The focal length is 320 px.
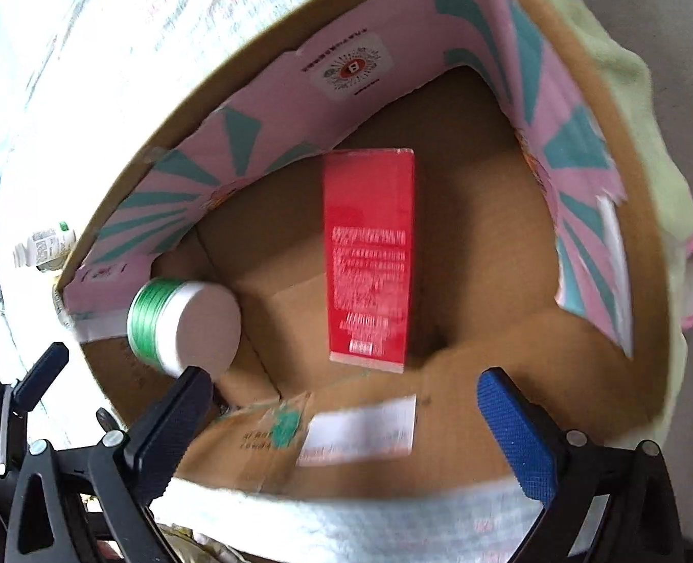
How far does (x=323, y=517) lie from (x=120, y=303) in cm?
22.3

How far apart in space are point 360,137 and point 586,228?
0.12 m

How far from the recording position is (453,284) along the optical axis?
16.6cm

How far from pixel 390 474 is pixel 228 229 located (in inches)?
7.17

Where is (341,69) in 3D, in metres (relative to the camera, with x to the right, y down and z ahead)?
(-0.002, -0.079, 0.097)

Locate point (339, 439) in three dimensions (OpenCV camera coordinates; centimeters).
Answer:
(-0.4, 8.2, 14.8)

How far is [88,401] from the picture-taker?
439 millimetres

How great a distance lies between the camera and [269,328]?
0.22 m

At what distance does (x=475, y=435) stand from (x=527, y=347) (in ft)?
0.17

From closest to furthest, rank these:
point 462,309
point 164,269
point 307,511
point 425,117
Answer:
point 307,511 → point 425,117 → point 462,309 → point 164,269

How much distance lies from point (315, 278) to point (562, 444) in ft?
0.54

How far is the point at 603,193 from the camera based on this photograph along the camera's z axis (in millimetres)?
64

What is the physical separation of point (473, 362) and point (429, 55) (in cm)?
14.7

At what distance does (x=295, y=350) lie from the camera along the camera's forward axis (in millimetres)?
220

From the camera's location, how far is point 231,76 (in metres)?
0.08

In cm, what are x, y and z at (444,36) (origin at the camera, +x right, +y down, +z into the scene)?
(4.0, -9.9, 9.3)

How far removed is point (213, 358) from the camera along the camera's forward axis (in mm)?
197

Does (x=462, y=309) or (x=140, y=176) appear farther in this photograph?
(x=462, y=309)

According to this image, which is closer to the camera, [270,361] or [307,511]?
[307,511]

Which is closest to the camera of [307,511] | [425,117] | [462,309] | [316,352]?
[307,511]

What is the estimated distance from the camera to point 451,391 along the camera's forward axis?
136 millimetres

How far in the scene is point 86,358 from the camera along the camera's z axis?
0.18m

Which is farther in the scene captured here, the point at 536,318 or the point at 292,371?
the point at 292,371
